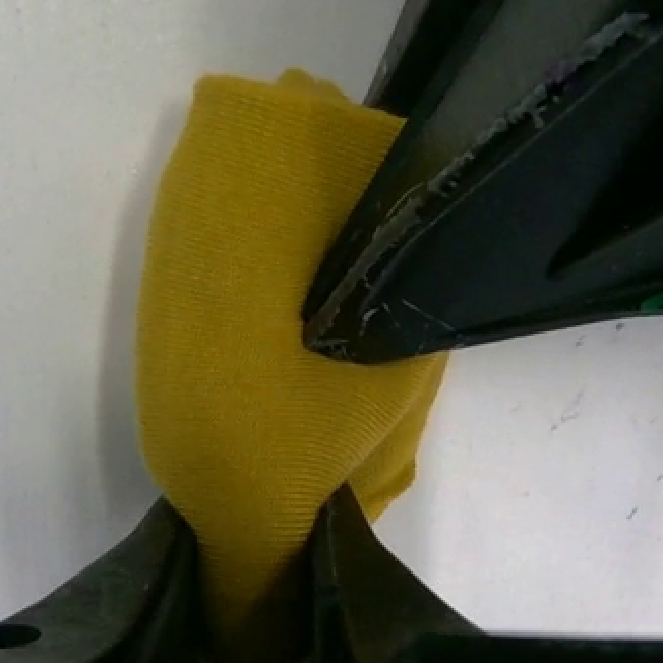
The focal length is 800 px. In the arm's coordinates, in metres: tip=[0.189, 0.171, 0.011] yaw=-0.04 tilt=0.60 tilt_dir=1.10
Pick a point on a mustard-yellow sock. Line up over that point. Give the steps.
Mustard-yellow sock: pixel (255, 424)
Where the gripper would land: (255, 471)
Error right in the picture ≈ -0.008 m
Error up in the picture ≈ 0.026 m
Picture right, in the arm's axes = (cos(yaw), sin(yaw)) = (cos(-0.04), sin(-0.04)) = (0.999, -0.040)
Picture up, in the arm's axes = (-sin(yaw), cos(yaw)) = (0.040, 0.999)
Move = error right × picture right + error up × picture up = -0.008 × (0.999, -0.040) + 0.026 × (0.040, 0.999) = (-0.007, 0.026) m
Goal = tip + move = (0.189, 0.171) + (-0.007, 0.026) = (0.182, 0.197) m
Distance to move = √((-0.007)² + 0.026²) = 0.027 m
Lined up before the move (within 0.02 m)? 0.027 ≥ 0.02, so no
